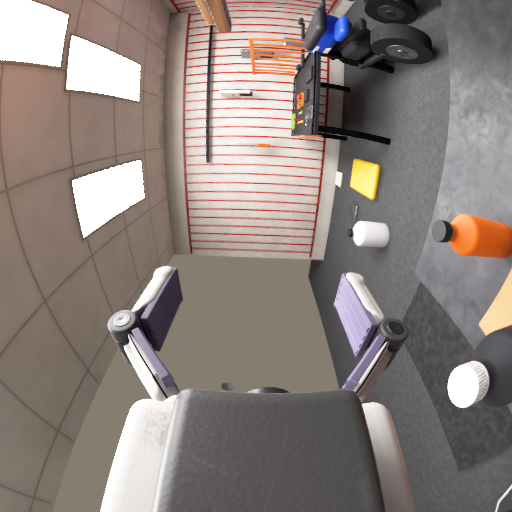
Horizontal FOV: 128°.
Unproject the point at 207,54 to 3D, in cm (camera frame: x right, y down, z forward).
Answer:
(-78.9, -327.7, 266.6)

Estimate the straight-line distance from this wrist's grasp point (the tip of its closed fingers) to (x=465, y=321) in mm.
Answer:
538

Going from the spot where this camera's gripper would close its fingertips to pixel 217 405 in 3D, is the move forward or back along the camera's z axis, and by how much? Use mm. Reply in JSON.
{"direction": "back", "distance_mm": 105}

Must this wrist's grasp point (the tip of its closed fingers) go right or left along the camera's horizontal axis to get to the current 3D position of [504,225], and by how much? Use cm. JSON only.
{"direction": "right", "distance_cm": 44.6}

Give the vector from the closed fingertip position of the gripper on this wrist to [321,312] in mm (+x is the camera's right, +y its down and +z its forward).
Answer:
(1305, 1110, 4235)

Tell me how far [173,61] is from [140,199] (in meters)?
2.477

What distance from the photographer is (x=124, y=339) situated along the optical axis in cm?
8.3

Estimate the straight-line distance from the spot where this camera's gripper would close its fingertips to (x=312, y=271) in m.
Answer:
5.352

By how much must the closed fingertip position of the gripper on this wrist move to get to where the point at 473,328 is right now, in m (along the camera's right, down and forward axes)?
(0.474, 0.140, 0.189)

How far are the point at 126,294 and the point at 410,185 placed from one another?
133.15 inches

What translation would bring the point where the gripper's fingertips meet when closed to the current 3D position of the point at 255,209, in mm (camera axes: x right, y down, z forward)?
(-11, -834, 3842)

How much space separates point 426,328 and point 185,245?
4091 mm

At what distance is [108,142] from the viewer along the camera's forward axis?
6.339ft

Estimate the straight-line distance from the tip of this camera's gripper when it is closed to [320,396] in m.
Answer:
0.104

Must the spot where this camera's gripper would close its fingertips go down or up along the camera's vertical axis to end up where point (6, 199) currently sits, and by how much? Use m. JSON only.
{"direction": "up", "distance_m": 0.389}

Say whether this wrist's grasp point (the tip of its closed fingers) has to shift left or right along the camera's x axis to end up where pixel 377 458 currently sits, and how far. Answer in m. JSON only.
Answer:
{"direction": "right", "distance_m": 0.026}

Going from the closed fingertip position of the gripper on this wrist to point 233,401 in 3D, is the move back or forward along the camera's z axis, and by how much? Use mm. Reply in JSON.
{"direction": "back", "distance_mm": 105}

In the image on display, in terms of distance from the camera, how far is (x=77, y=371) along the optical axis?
1517 mm

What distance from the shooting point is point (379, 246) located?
84.55 inches

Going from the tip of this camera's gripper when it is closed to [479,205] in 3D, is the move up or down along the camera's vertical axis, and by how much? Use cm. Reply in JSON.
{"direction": "up", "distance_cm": 12.8}
